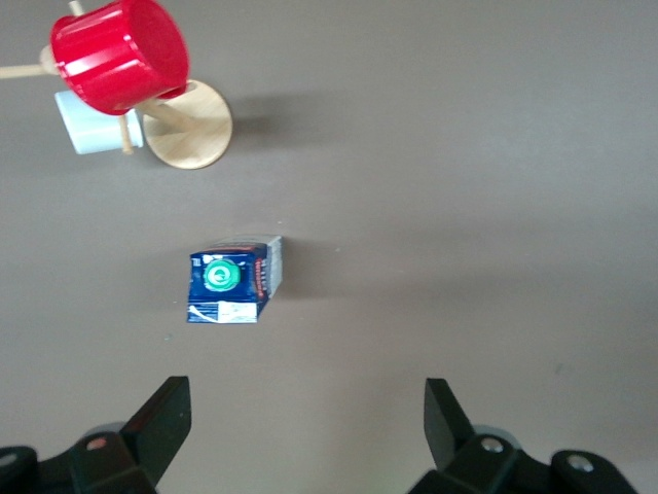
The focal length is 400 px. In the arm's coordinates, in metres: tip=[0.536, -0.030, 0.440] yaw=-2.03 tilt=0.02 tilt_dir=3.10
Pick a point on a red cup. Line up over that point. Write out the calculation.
Red cup: at (122, 55)
Spot straight below the gripper: (323, 261)
Offset right in the picture ~ -0.132 m
Offset up in the picture ~ 0.190 m
Picture right, in the arm's axes = (cos(yaw), sin(yaw)) = (cos(-2.03), sin(-2.03)) = (-0.443, -0.896)
Picture up, in the arm's axes = (-sin(yaw), cos(yaw)) = (0.896, -0.443)
Move = offset right * picture right + offset up * picture up = -0.132 * (-0.443, -0.896) + 0.190 * (0.896, -0.443) = (0.229, 0.034) m
Goal = tip + move = (0.536, -0.030) + (0.229, 0.034) = (0.765, 0.004) m
Distance to move = sqrt(0.229**2 + 0.034**2) = 0.232 m
Already lined up (within 0.02 m)? 0.232 >= 0.02, so no
